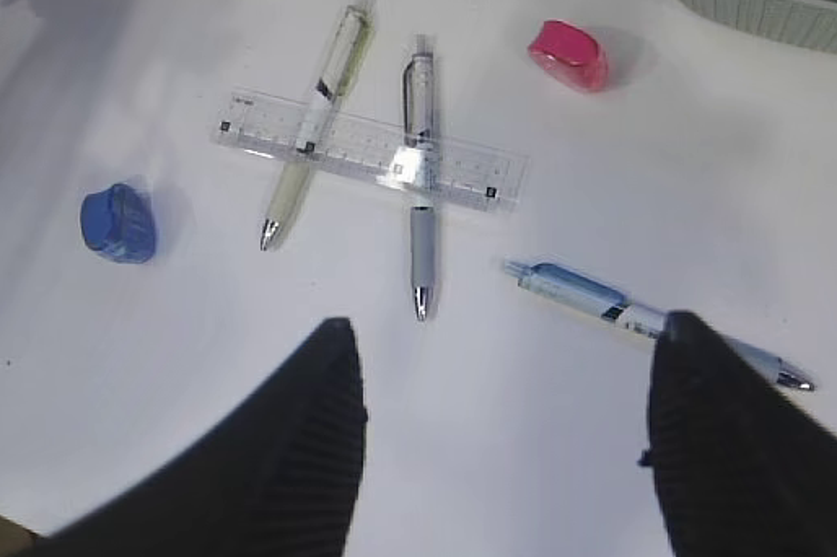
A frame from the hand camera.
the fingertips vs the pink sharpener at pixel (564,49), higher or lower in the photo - lower
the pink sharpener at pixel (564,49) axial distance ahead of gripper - 27 centimeters
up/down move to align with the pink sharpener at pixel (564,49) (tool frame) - 3 centimeters down
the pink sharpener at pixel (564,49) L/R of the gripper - right
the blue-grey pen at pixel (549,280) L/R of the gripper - right
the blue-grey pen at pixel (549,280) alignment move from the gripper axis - 3 centimeters right / 13 centimeters down
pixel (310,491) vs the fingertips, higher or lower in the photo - lower
